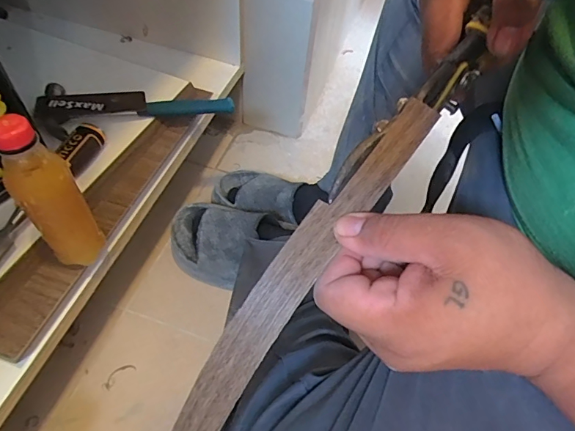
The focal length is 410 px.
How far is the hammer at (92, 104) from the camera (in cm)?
56.8
